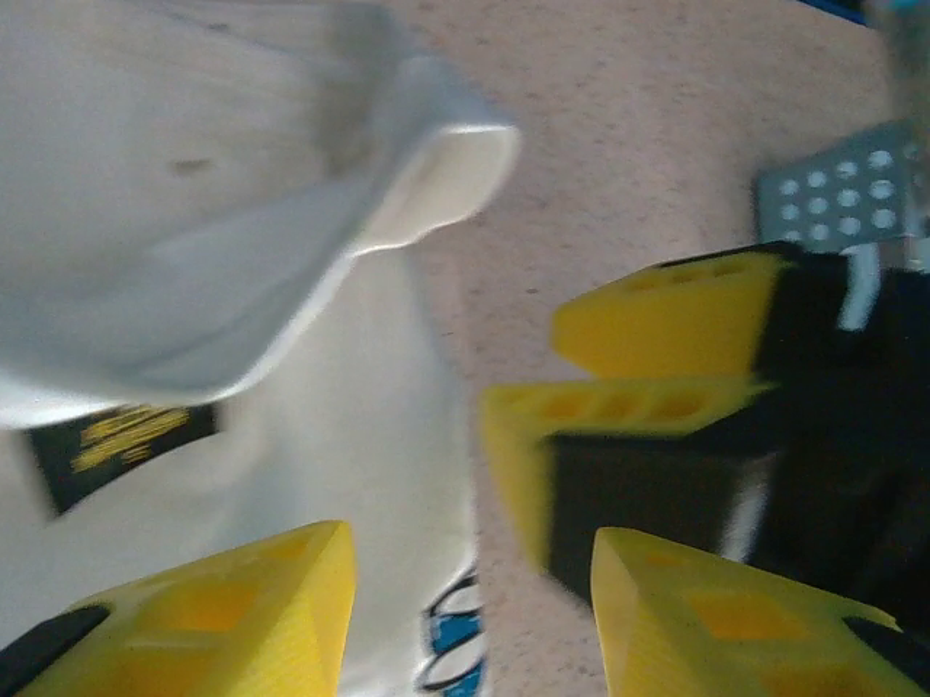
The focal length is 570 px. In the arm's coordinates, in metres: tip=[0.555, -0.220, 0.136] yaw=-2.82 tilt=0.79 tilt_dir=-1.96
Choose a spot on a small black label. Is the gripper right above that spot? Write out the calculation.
Small black label: at (82, 453)
Spot straight below the gripper: (337, 497)
Gap right in the picture ≈ -0.057 m
Gap up in the picture ≈ 0.014 m
Picture right, in the arm's axes = (cos(yaw), sin(yaw)) = (cos(-2.82), sin(-2.82)) = (-0.949, -0.316)
Picture up, in the arm's axes = (-sin(yaw), cos(yaw)) = (0.316, -0.949)
Move = gap right * picture right + gap up * picture up = -0.057 * (-0.949, -0.316) + 0.014 * (0.316, -0.949) = (0.059, 0.005) m
Target = tip + move = (0.555, -0.220) + (0.059, 0.005) = (0.614, -0.215) m
Length of the move = sqrt(0.059^2 + 0.005^2) = 0.059 m
Lined up (within 0.02 m)? 0.059 >= 0.02, so no
